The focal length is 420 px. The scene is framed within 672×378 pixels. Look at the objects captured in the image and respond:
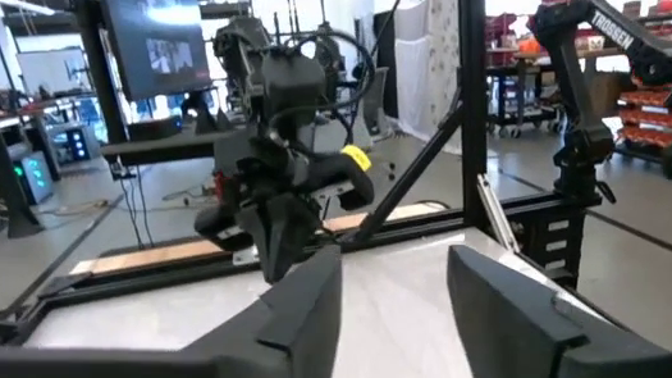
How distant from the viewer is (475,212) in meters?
0.749

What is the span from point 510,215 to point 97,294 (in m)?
0.718

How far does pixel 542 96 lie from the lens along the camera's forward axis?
4.216 m

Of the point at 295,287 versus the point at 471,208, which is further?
the point at 471,208

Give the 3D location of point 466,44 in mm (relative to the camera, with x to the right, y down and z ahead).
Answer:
(216, -238, 676)

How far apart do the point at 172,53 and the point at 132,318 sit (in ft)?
3.322

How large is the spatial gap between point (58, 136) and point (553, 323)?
5.992 meters

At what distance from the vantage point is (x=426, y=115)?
4.684 meters

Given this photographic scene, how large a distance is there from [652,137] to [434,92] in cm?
204.6

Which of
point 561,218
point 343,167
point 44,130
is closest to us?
point 343,167

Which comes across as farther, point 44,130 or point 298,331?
point 44,130

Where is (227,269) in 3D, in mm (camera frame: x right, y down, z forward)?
(-178, 133, 690)

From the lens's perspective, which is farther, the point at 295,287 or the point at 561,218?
the point at 561,218

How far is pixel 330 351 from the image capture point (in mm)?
86

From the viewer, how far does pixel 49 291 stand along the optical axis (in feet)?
2.200

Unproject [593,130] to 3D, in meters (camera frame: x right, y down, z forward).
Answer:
(0.479, -0.110, 0.744)

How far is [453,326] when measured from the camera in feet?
1.639

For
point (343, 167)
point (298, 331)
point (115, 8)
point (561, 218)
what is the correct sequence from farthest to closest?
point (115, 8) > point (561, 218) > point (343, 167) > point (298, 331)

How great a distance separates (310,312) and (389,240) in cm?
67.8

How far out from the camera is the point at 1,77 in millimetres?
4333

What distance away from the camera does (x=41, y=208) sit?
391.3 cm

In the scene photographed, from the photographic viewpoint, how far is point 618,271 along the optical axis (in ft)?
6.638

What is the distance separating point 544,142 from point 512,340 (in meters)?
4.580
